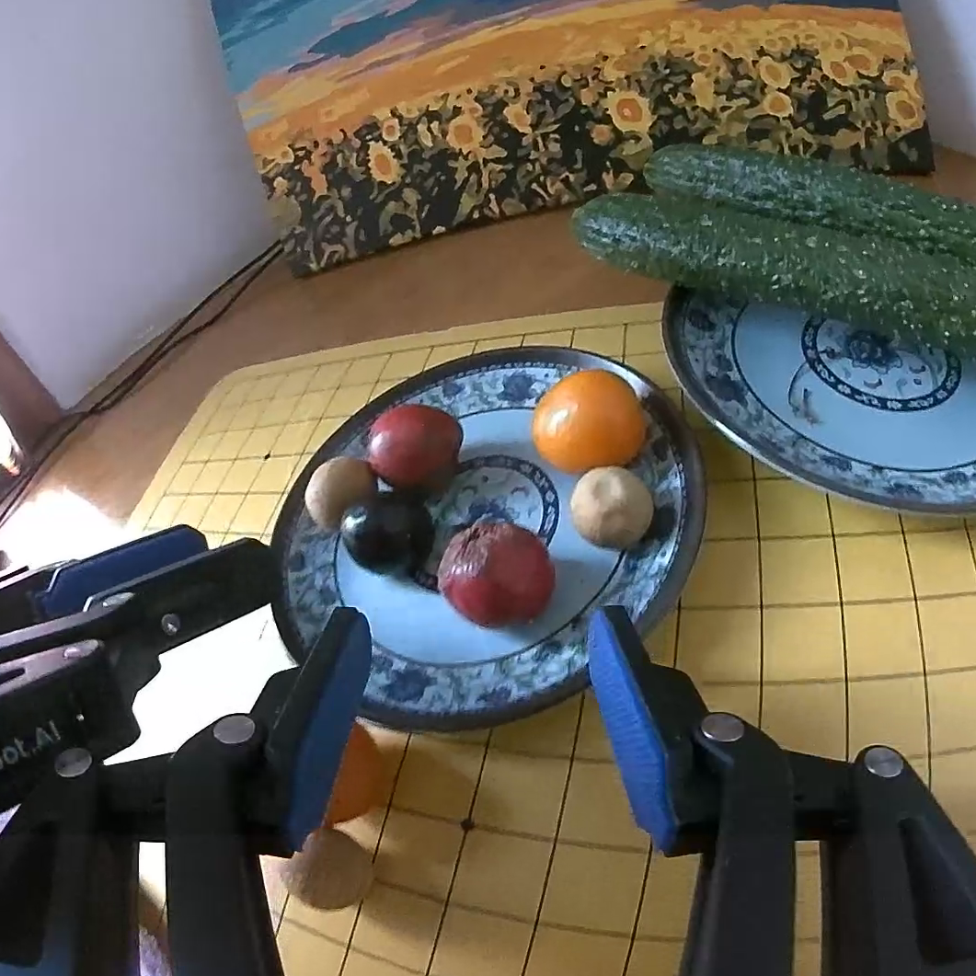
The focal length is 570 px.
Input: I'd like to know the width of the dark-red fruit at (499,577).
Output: Looks like 3.0 cm.
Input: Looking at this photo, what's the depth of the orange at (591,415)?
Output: I'd estimate 16.5 cm.
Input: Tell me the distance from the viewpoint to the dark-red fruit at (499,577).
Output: The camera is 14.1 cm from the dark-red fruit at (499,577).
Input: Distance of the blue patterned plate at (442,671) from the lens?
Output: About 15.6 cm from the camera.
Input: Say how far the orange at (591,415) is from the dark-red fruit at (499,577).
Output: About 5.7 cm, straight-line.
